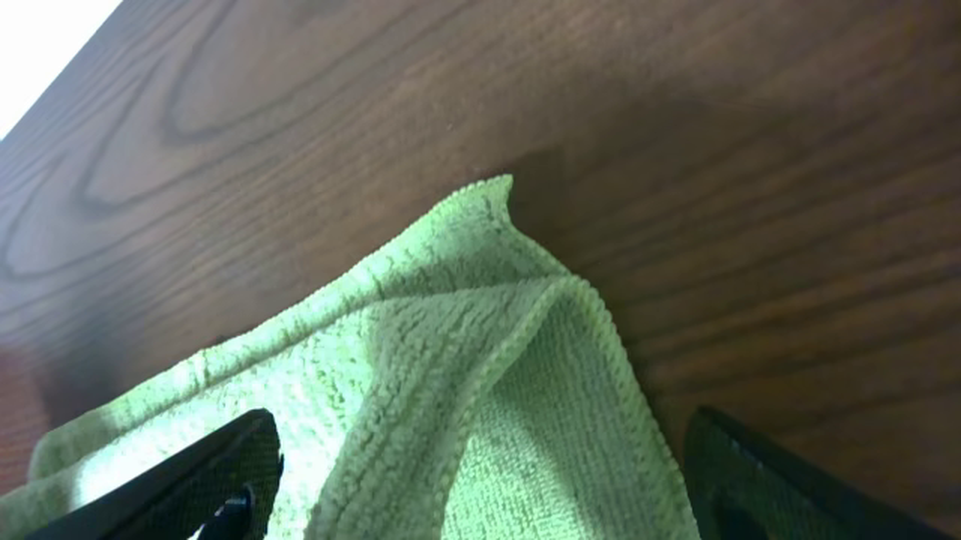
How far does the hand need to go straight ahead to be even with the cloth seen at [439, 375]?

Still 1 centimetre.

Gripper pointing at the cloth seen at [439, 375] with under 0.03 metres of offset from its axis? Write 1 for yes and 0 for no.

1

